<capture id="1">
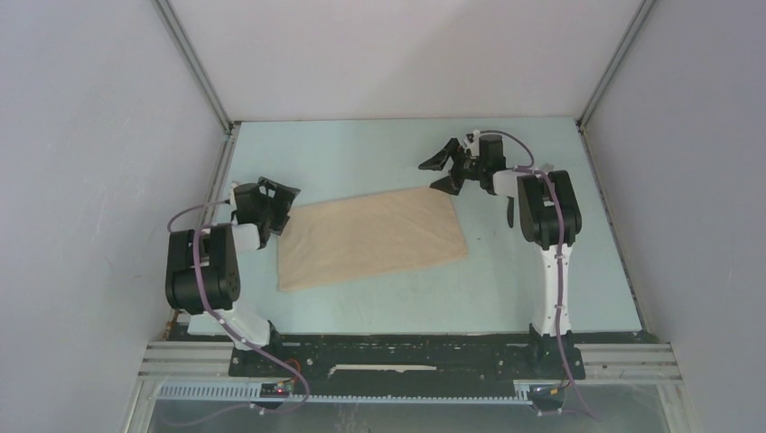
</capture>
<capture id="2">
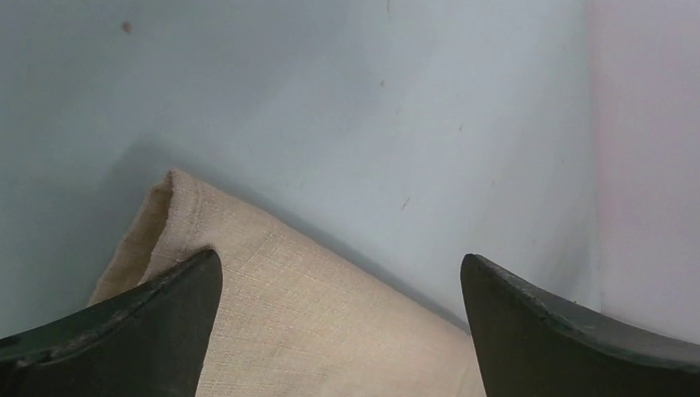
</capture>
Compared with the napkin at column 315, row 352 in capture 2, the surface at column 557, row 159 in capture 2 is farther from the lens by 23.2 centimeters.
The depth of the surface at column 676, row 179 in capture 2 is 51.6 centimeters.
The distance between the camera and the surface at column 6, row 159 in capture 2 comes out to 10.2 centimeters.
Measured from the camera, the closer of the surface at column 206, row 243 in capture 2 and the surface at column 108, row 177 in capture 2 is the surface at column 108, row 177 in capture 2.
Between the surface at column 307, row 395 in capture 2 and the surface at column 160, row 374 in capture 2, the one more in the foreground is the surface at column 160, row 374 in capture 2.
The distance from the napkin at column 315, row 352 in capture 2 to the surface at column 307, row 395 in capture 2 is 2.2 centimeters.
